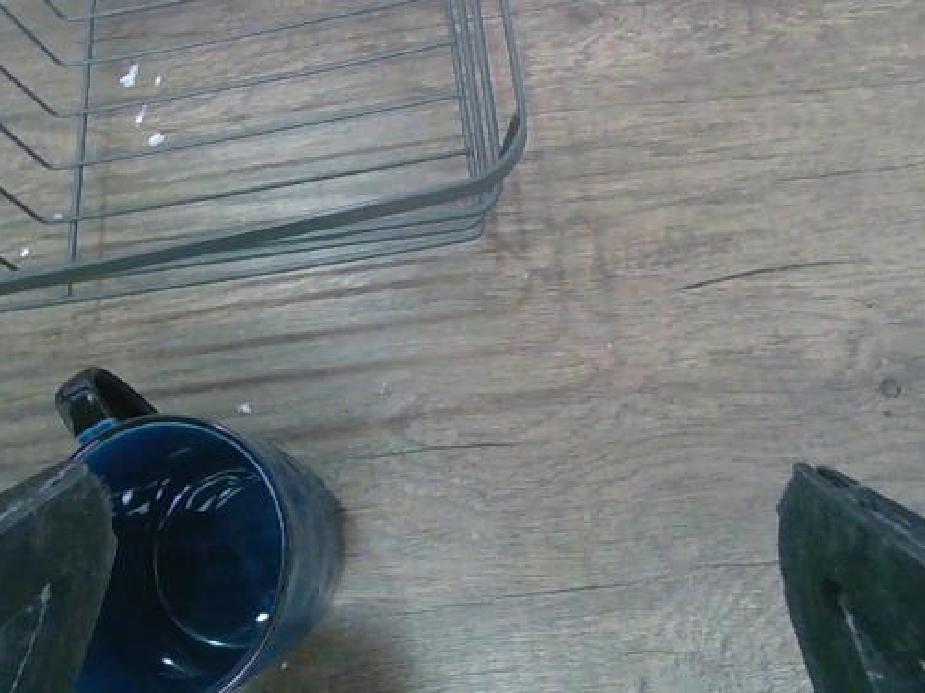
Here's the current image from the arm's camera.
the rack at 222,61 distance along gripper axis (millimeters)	321
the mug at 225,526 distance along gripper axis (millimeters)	146
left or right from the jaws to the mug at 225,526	left
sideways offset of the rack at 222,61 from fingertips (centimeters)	12 left
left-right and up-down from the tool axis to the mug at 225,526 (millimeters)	89 left, 156 down
